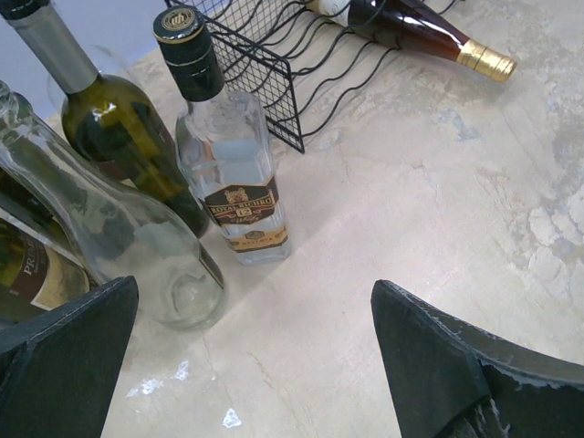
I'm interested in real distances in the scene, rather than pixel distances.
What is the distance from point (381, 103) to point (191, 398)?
42.1 cm

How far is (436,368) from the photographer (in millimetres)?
93

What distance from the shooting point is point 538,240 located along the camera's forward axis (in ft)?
1.382

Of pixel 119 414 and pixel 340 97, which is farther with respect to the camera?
pixel 340 97

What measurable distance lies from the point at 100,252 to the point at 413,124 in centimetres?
40.4

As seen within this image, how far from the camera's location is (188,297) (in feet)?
1.117

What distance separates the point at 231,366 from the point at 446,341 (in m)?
0.340

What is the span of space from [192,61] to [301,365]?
294 mm

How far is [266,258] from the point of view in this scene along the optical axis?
1.417 feet

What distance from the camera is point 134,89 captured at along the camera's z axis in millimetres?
311

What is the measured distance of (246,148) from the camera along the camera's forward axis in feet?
0.888

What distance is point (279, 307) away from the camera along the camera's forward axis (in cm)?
41.5

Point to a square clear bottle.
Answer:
[233, 174]

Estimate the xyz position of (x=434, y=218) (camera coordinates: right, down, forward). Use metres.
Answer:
(0.158, 0.000, 0.445)

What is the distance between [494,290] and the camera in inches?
15.82

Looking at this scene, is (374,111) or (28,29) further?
(374,111)

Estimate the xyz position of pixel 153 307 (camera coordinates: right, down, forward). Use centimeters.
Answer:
(-11.7, 7.4, 32.5)

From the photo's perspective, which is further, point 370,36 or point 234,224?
point 370,36
